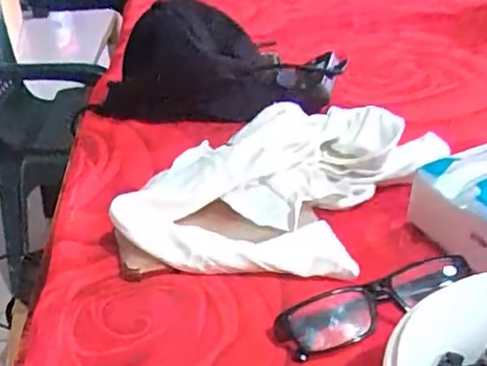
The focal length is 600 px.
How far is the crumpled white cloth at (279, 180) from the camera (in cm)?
50.5
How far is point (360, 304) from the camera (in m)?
0.384
